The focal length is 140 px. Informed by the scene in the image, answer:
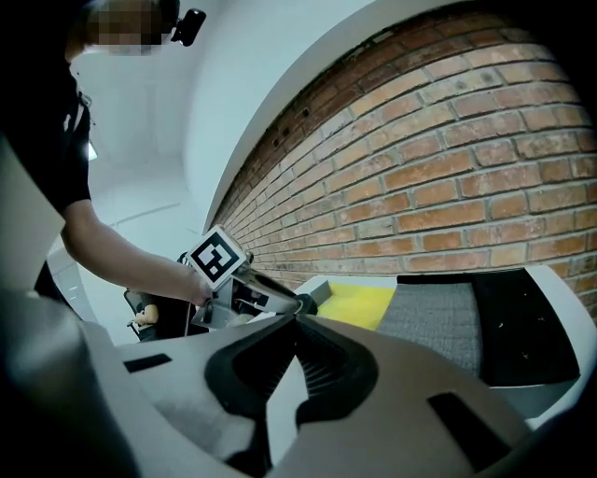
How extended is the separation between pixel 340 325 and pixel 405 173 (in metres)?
0.382

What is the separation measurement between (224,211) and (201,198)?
1.163ft

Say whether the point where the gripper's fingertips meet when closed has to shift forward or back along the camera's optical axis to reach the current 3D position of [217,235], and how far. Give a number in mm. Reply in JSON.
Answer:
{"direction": "forward", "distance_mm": 68}

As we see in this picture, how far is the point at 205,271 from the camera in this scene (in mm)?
166

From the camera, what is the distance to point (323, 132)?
38.9 centimetres

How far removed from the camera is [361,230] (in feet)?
1.371

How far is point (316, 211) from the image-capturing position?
51.8cm

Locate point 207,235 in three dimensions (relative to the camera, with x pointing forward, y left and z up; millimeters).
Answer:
(172, 123, 10)

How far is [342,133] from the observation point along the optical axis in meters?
0.350

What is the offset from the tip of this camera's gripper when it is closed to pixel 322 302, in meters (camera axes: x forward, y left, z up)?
(0.280, -0.075, -0.117)

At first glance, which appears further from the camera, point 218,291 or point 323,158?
point 323,158

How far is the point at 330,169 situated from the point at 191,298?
1.604 feet

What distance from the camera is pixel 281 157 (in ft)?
1.817

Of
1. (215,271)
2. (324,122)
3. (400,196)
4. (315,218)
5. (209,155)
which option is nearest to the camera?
(215,271)

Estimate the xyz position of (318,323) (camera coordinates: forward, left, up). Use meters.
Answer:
(0.092, -0.014, -0.057)

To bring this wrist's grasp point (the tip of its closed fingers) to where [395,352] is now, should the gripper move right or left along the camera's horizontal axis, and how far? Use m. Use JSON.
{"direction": "right", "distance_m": 0.054}

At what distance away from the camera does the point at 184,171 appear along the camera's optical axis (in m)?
2.013

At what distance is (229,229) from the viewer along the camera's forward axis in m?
1.310

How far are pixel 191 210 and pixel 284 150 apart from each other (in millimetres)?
2437

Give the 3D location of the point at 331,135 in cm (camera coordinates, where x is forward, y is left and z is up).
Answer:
(37.7, -10.3, 33.7)

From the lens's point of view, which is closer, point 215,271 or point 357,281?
point 215,271

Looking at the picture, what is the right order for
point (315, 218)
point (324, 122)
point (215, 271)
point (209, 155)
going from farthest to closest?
point (209, 155), point (315, 218), point (324, 122), point (215, 271)

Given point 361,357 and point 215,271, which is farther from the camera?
point 215,271

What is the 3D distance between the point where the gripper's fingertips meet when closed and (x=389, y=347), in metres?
0.074

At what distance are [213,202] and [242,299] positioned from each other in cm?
116.6

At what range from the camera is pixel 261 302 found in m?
0.206

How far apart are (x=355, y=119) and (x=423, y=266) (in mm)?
452
